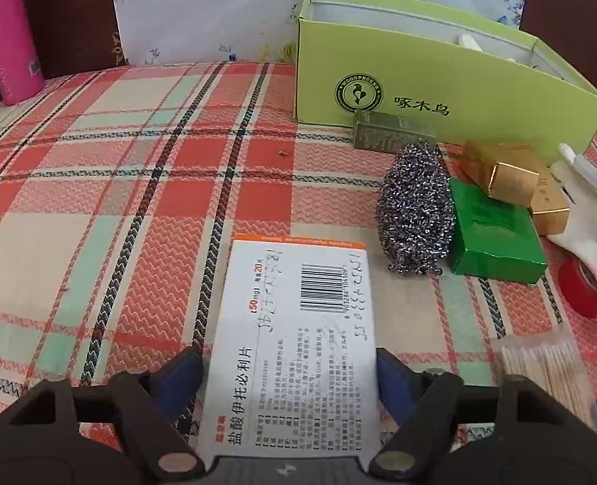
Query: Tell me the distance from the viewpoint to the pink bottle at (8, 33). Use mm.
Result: About 278mm
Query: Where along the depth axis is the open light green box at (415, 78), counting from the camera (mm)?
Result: About 243mm
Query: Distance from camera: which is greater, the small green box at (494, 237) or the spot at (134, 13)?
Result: The spot at (134, 13)
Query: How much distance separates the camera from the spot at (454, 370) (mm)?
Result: About 155mm
